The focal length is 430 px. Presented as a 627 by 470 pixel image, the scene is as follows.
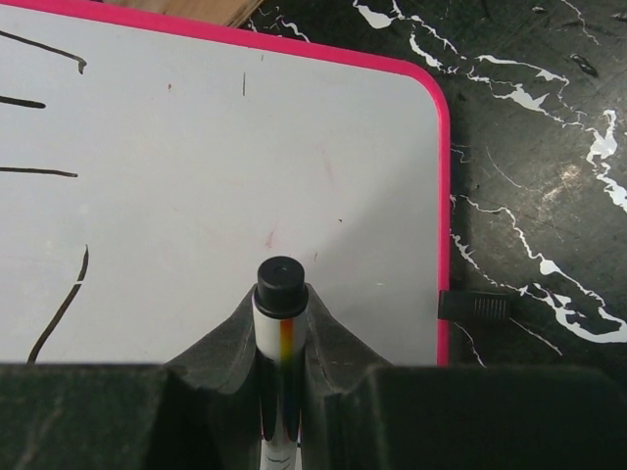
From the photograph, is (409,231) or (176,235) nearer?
(176,235)

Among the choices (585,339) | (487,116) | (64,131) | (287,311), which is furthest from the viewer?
(487,116)

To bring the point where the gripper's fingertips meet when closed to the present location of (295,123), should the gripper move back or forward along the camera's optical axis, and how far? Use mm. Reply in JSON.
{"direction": "forward", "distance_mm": 18}

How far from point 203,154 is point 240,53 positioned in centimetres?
4.1

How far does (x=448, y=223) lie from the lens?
204 millimetres

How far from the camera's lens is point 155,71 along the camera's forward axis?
143mm

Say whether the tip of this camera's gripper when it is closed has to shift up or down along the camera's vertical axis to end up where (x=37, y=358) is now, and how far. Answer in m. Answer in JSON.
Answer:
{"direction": "down", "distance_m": 0.020}

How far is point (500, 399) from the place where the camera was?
0.03 metres

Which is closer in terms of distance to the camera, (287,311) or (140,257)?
(287,311)

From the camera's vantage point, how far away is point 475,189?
21.8cm

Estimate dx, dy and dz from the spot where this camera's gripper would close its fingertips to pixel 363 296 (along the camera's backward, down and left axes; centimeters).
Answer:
(-3.3, 0.7, -3.8)

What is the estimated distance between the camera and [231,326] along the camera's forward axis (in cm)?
10.2

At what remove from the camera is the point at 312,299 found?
13.0 cm

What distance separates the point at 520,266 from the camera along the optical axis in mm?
206

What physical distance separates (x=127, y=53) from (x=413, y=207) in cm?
13.0

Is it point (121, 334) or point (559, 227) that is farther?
point (559, 227)

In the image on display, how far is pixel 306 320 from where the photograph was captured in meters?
0.10

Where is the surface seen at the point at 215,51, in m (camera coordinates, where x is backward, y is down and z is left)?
(-0.152, -0.067, 0.036)

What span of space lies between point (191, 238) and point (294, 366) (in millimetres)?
67

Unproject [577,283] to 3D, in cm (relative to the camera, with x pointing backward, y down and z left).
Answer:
(-19.3, 2.1, -11.6)

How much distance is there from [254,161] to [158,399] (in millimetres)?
133

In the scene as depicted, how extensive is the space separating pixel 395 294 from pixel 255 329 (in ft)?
0.35

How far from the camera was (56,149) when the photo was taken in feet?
0.42

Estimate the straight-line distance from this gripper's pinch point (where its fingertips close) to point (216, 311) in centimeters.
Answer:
2.1

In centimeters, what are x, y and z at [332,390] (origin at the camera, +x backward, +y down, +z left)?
(-6.2, 2.3, -0.3)

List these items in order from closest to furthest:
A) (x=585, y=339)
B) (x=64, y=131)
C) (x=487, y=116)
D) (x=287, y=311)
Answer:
(x=287, y=311) < (x=64, y=131) < (x=585, y=339) < (x=487, y=116)
